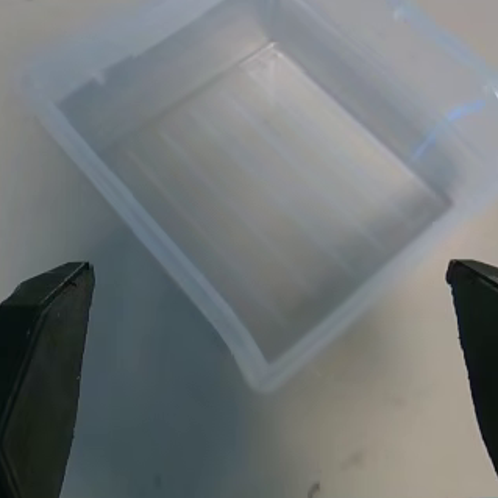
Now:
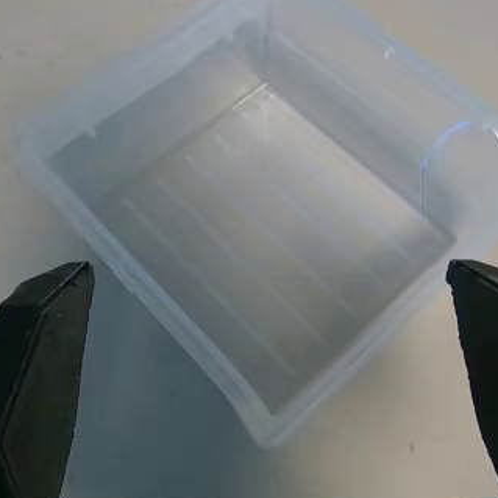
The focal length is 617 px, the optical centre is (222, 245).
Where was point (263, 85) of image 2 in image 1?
[271, 43]
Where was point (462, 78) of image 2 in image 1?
[470, 46]
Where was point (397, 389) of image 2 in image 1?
[387, 346]
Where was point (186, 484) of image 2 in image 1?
[180, 427]
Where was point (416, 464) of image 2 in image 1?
[401, 417]
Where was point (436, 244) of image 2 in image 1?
[433, 208]
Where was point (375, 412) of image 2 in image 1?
[365, 367]
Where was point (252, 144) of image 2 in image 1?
[258, 101]
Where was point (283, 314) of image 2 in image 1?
[281, 269]
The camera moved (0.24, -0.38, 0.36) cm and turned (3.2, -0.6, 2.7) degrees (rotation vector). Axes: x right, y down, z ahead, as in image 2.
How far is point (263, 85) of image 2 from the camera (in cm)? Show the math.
In image 1: (271, 43)
Lens distortion: small
With the camera's turn undone = (271, 43) rotated by (-3.2, 0.6, -2.7) degrees = (268, 78)
Parallax in y = 78 − 85 = -7 px, too small to triangulate
Depth ≈ 23.6 cm
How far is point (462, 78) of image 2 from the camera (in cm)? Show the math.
In image 1: (470, 46)
Lens distortion: small
With the camera's turn undone = (470, 46) rotated by (-3.2, 0.6, -2.7) degrees = (465, 71)
Parallax in y = 71 − 78 = -7 px, too small to triangulate
Depth ≈ 22.9 cm
